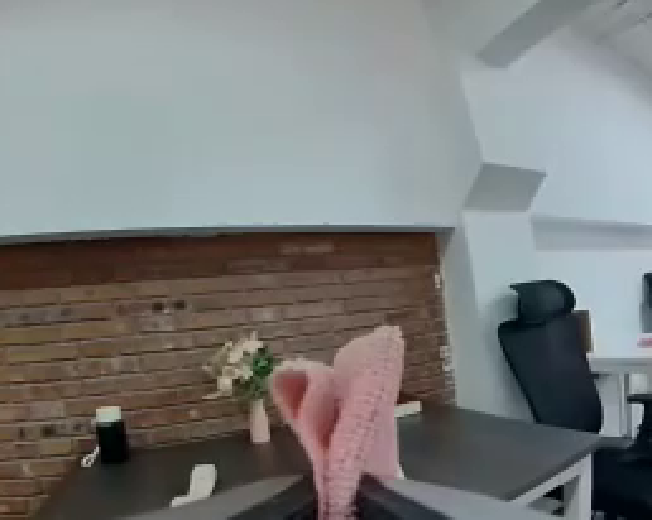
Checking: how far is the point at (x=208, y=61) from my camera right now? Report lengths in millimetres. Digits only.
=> 1246
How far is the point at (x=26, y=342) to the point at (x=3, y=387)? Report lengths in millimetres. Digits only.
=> 160
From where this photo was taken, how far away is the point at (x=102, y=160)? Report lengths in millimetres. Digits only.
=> 1058
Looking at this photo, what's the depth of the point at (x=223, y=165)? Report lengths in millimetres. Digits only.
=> 1196
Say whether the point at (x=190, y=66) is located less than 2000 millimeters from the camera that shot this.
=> yes
